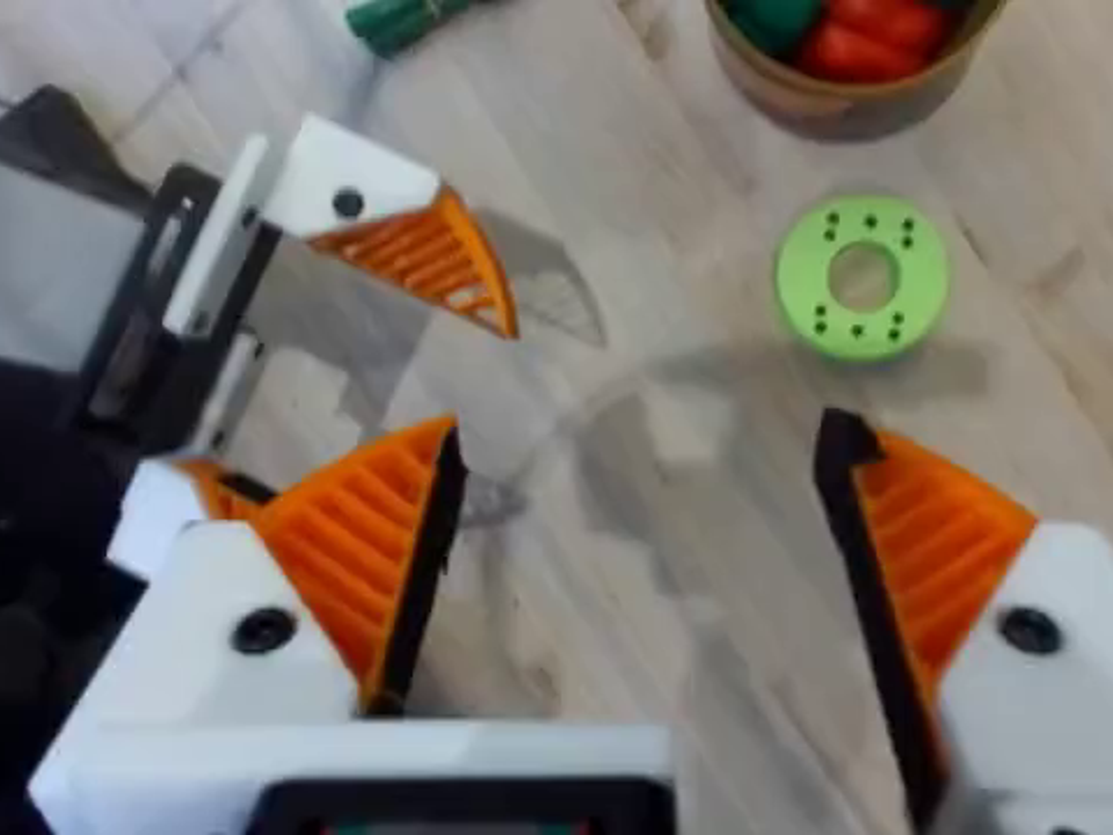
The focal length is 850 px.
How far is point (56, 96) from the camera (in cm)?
48.3
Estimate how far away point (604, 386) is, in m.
0.479
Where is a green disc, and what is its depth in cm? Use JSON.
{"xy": [877, 221], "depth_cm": 44.0}
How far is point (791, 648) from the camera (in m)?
0.483
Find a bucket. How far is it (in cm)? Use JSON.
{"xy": [805, 100], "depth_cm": 39.4}
